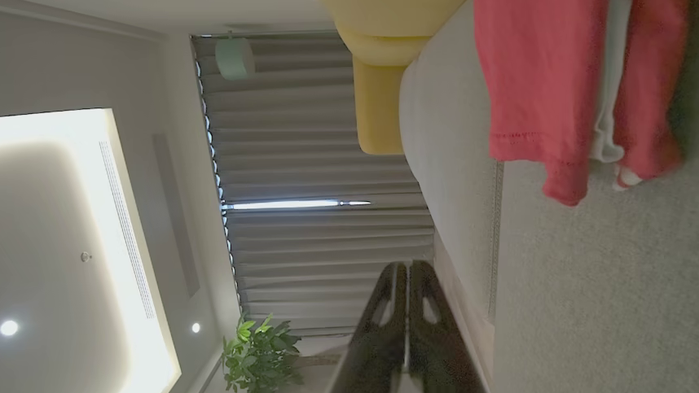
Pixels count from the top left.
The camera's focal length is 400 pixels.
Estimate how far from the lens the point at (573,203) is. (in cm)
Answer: 16.2 centimetres
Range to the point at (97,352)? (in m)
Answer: 2.673 metres
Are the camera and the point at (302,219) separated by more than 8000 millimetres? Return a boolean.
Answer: false
